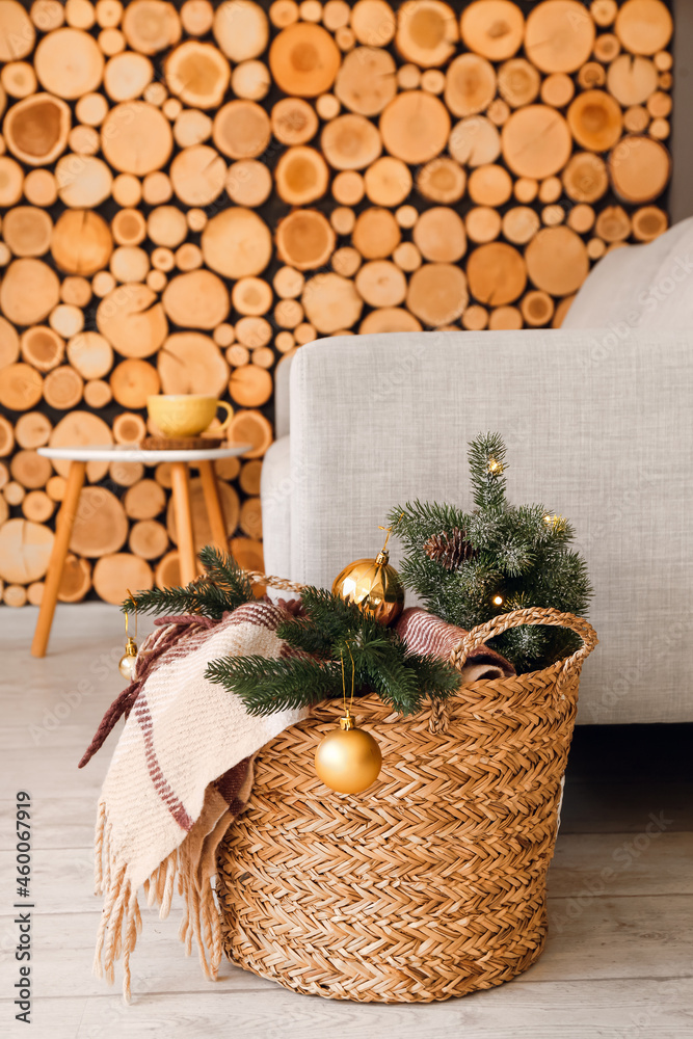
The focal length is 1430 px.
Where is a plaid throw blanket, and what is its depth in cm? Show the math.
Position in the image: (195, 770)
Opposite edges: (96, 973), (295, 605)
Size in pixels = sqrt((295 - 96)^2 + (973 - 605)^2) = 418 px
Real size ≈ 40.4 cm
Distance = focal length * real size / size in pixels = 1430 * 40.4 / 418 = 138.2 cm
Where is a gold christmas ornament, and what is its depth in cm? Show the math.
Position in the image: (348, 752)
Opposite edges: (348, 793), (349, 651)
Size in pixels = sqrt((349 - 348)^2 + (793 - 651)^2) = 142 px
Real size ≈ 12.6 cm
Distance = focal length * real size / size in pixels = 1430 * 12.6 / 142 = 126.9 cm
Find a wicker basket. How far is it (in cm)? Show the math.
Position in the image: (407, 843)
Opposite edges: (258, 974), (594, 643)
Size in pixels = sqrt((594 - 258)^2 + (974 - 643)^2) = 472 px
Real size ≈ 45.3 cm
Distance = focal length * real size / size in pixels = 1430 * 45.3 / 472 = 137.2 cm
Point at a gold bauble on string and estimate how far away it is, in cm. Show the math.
Position in the image: (372, 586)
Opposite edges: (355, 560), (394, 620)
Size in pixels = sqrt((394 - 355)^2 + (620 - 560)^2) = 72 px
Real size ≈ 7.3 cm
Distance = focal length * real size / size in pixels = 1430 * 7.3 / 72 = 145.0 cm
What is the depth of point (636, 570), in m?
1.672
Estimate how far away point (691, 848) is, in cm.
172.4
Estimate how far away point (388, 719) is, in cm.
132.8
